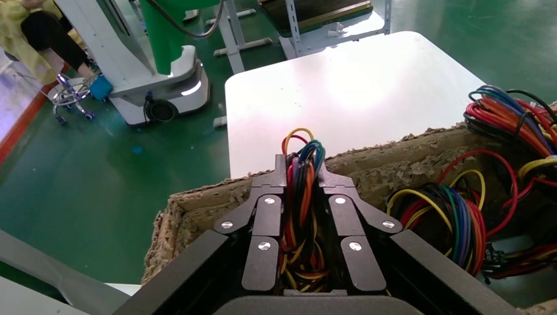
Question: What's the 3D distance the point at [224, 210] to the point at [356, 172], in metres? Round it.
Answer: 0.09 metres

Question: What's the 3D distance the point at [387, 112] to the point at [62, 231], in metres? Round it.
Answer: 1.79 metres

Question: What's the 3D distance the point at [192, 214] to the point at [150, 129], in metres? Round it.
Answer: 2.03 metres

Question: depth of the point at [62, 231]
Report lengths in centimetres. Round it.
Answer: 156 centimetres

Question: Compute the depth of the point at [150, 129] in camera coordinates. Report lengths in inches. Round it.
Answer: 79 inches

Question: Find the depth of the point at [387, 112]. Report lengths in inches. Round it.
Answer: 24 inches

